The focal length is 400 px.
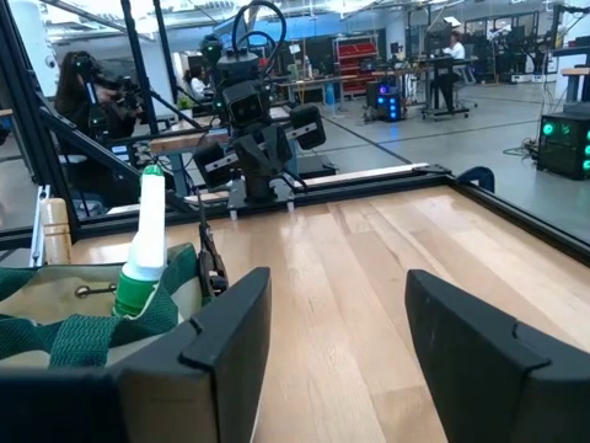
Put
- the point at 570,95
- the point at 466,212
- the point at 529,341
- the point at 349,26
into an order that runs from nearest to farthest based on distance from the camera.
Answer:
the point at 529,341, the point at 466,212, the point at 570,95, the point at 349,26

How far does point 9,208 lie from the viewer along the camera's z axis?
3.579 metres

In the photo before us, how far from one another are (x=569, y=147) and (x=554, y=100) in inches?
30.71

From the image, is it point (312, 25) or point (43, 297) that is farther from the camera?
point (312, 25)

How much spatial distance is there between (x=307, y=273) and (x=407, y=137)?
4817mm

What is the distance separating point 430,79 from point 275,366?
17.865 ft

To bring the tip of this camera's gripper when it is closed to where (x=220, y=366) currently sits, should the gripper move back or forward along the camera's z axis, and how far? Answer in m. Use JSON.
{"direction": "back", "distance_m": 0.047}

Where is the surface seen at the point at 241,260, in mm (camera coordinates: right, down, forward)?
(-75, 55, 571)

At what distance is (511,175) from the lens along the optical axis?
10.940 feet

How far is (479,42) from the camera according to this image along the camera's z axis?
4.855 m

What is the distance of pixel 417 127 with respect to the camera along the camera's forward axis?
16.991 ft

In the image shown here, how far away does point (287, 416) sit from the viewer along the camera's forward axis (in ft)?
0.994

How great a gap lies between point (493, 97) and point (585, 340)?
5728mm

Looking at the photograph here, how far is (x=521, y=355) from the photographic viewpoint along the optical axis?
0.062 metres

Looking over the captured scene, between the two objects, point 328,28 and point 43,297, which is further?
point 328,28

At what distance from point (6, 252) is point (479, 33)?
216.50 inches

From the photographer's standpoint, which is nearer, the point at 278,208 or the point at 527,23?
the point at 278,208

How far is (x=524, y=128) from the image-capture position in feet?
15.444

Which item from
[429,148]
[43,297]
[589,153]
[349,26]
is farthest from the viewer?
[349,26]

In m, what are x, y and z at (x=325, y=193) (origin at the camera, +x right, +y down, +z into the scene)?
(0.058, -0.053, 0.762)

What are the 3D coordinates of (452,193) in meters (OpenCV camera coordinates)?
(0.284, -0.050, 0.709)

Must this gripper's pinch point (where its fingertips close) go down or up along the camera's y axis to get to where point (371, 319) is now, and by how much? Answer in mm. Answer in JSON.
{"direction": "down", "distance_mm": 81}

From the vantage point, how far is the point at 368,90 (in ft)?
16.968

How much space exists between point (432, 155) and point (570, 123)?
131.4 centimetres

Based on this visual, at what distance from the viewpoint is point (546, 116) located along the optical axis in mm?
3244

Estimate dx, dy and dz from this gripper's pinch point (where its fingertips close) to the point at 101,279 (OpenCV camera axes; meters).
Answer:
(-0.157, 0.025, 0.190)

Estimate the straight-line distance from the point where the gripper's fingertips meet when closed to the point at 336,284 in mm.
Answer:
370
